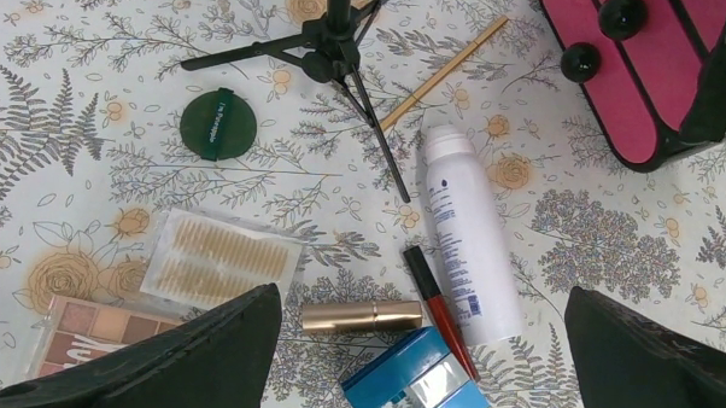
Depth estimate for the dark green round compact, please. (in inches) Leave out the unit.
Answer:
14.2
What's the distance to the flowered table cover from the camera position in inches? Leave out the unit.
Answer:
13.6
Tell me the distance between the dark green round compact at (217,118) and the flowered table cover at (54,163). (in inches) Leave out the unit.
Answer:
4.3
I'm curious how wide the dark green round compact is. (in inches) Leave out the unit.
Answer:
2.0
